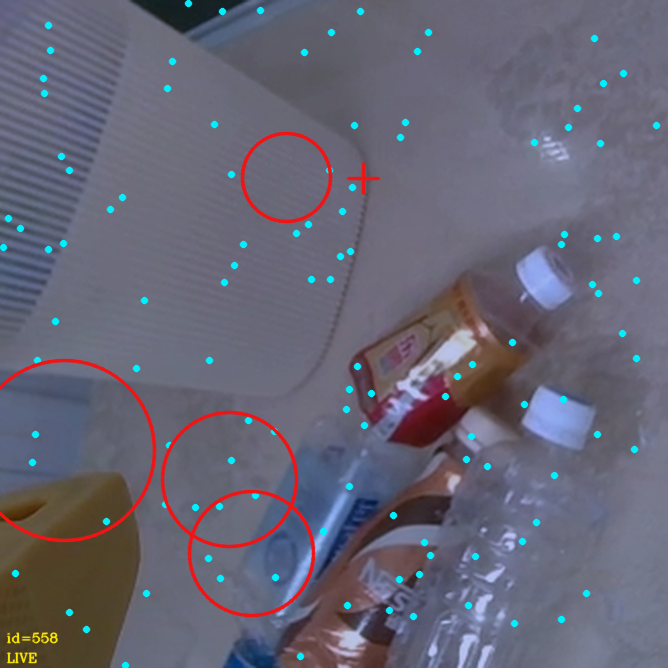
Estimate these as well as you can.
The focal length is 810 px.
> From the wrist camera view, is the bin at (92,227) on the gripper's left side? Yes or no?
Yes
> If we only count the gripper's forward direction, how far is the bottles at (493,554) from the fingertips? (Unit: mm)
186 mm
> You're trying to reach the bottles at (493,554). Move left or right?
Right
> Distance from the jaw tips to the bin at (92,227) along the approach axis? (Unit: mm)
294 mm
